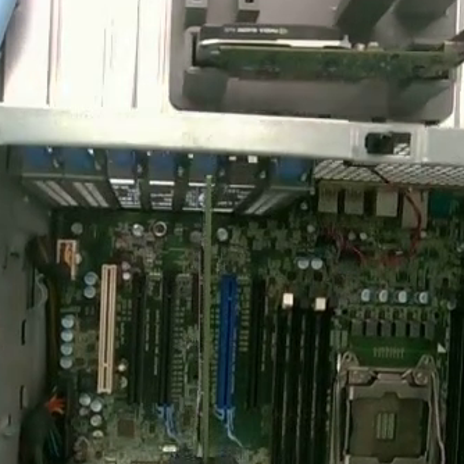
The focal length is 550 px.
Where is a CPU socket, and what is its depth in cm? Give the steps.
Pixel: (386, 407)
Edge pixels: (331, 424), (439, 424)
Size in pixels = 439 - 331 = 108 px
Actual size ~ 7.8 cm
Distance from the camera = focal length * actual size / size in pixels = 550 * 7.8 / 108 = 39.7 cm
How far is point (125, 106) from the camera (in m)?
0.394
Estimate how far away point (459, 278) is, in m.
0.385
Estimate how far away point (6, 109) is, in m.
0.226
